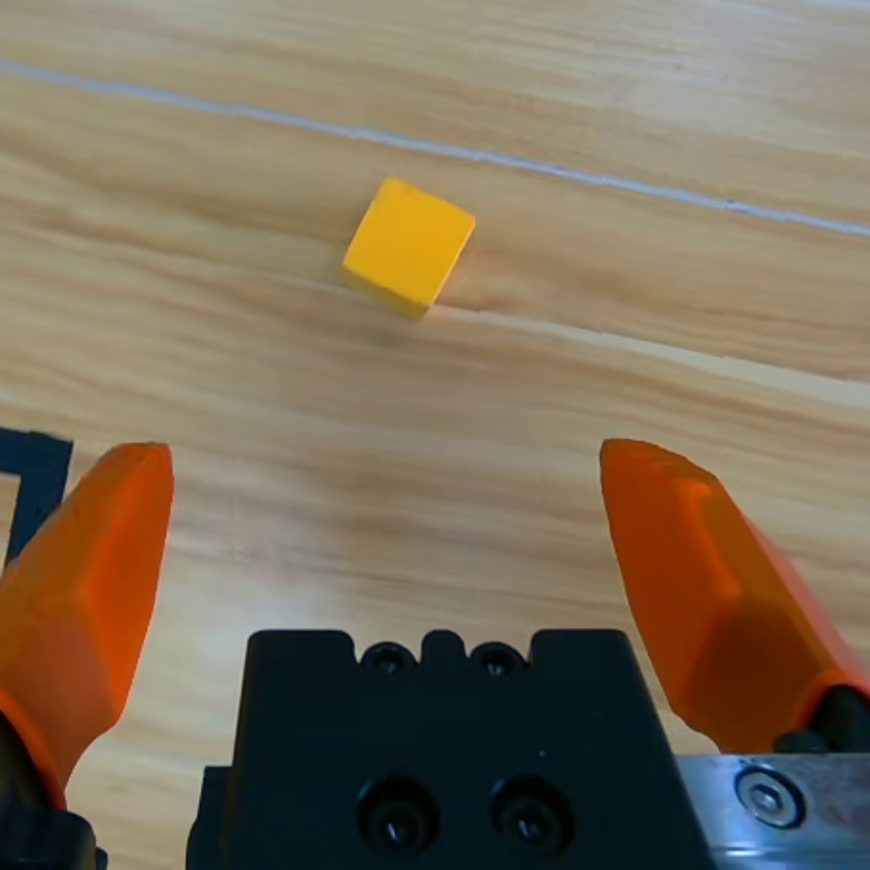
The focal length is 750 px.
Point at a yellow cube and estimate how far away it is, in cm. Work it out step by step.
Pixel: (405, 248)
Edges: (382, 295), (431, 195)
Span in pixels = √((431 − 382)² + (295 − 195)²) = 111 px
True span ≈ 4.2 cm
Distance = focal length × true span / span in pixels = 750 × 4.2 / 111 = 28.4 cm
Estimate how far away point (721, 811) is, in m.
0.07
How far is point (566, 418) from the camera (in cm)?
32.4
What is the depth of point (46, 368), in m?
0.32
